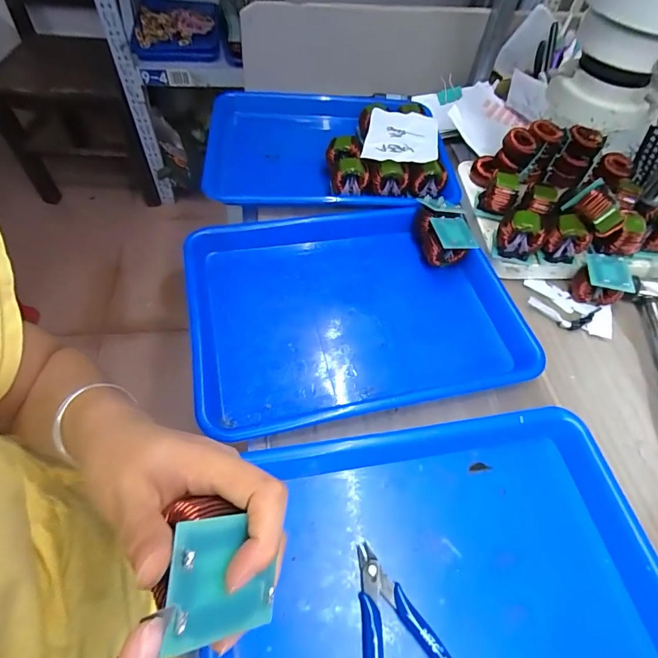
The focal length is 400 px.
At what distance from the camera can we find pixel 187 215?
5.374 feet

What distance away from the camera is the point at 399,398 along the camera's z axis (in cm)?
35.6

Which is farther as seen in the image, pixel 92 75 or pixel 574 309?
pixel 92 75

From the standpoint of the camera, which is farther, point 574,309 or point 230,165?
point 230,165

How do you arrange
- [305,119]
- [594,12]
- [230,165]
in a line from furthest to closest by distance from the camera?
[305,119] → [230,165] → [594,12]

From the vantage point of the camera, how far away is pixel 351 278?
46.8 cm

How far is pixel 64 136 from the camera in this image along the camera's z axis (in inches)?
56.40

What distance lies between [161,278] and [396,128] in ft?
4.744

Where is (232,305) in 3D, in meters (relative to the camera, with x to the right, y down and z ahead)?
(-0.104, -0.026, 0.433)

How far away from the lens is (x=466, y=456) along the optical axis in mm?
355

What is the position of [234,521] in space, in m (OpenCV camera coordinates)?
(-0.038, 0.078, 0.163)

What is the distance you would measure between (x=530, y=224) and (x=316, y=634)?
42.5cm

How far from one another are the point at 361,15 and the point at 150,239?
1360 millimetres

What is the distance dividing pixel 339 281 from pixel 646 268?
14.73 inches

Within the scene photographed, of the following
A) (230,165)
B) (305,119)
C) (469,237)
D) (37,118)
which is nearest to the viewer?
(469,237)

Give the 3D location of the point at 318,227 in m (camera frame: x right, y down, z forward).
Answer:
(-0.012, -0.124, 0.486)

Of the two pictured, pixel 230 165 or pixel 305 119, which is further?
pixel 305 119

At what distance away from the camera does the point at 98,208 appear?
1624mm

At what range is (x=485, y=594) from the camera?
304mm

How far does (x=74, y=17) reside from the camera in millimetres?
1382

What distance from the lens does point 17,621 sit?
0.673 feet

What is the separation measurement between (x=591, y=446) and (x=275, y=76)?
755 mm

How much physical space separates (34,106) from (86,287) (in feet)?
2.303
